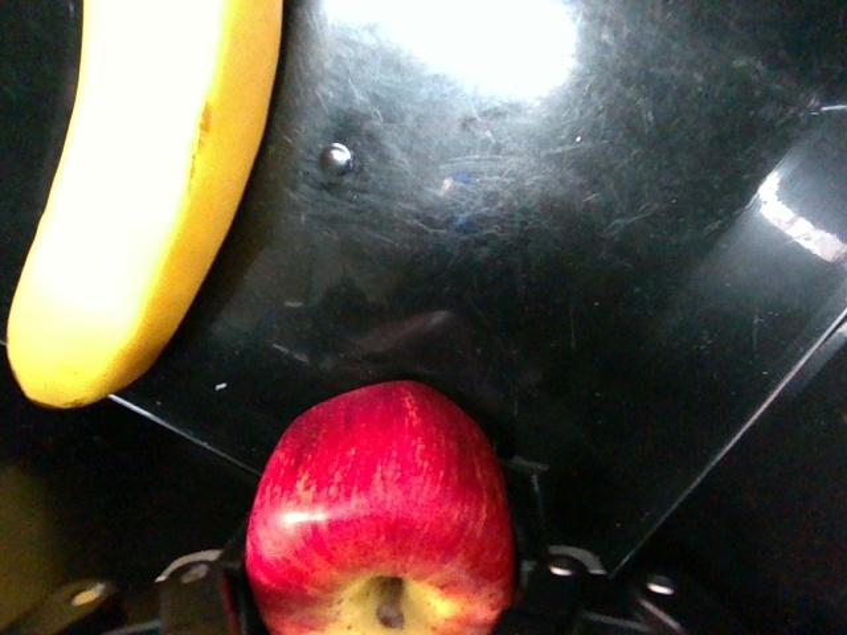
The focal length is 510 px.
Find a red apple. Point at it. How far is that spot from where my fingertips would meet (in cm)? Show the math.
Where the fingertips would meet: at (395, 517), depth ≈ 16.4 cm
Red apple: at (381, 508), depth ≈ 11.0 cm
Forward = object depth - fingertip depth = 11.0 - 16.4 = -5.4 cm
Right of the fingertips ≈ 0.0 cm
Down from the fingertips ≈ -2.2 cm
Straight-line distance = √(forward² + right² + down²) = √((-5.4)² + 0.0² + (-2.2)²) = 5.8 cm
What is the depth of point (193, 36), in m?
0.106
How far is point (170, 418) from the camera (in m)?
0.178
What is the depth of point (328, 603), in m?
0.117
